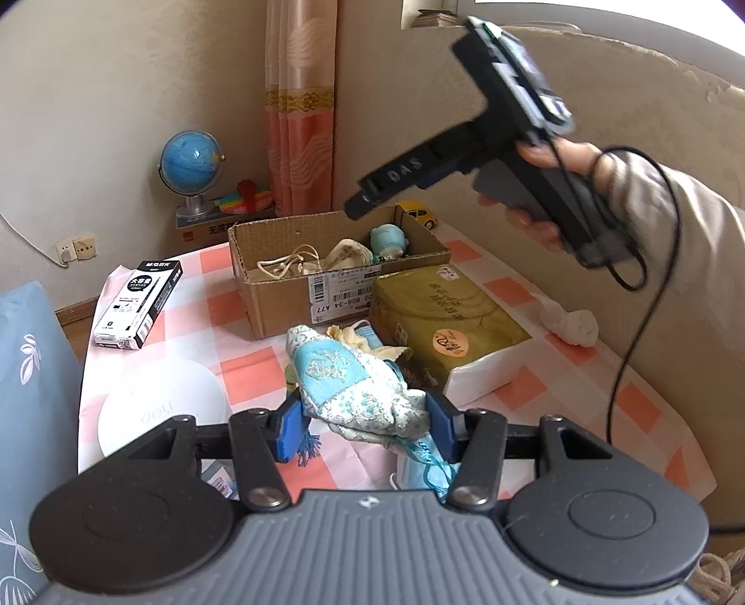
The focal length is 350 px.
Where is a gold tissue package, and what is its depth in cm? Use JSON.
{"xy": [466, 343], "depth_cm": 27.0}
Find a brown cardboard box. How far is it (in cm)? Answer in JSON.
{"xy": [278, 305], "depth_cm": 32.0}
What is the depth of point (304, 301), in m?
0.33
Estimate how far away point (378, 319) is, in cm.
34.7
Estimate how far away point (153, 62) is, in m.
0.75
